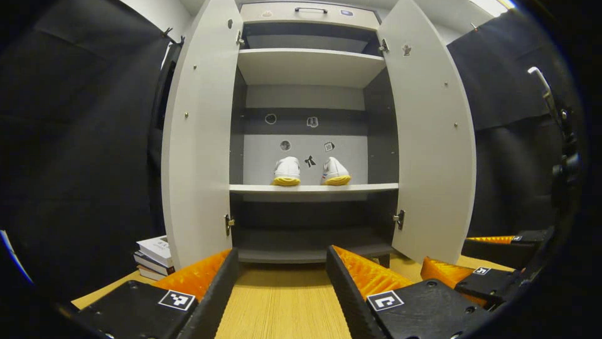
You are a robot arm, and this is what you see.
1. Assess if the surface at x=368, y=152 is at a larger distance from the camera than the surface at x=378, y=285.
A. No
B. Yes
B
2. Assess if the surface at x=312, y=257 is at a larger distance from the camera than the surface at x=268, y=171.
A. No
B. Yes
A
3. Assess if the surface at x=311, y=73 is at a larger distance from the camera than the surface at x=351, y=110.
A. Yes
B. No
B
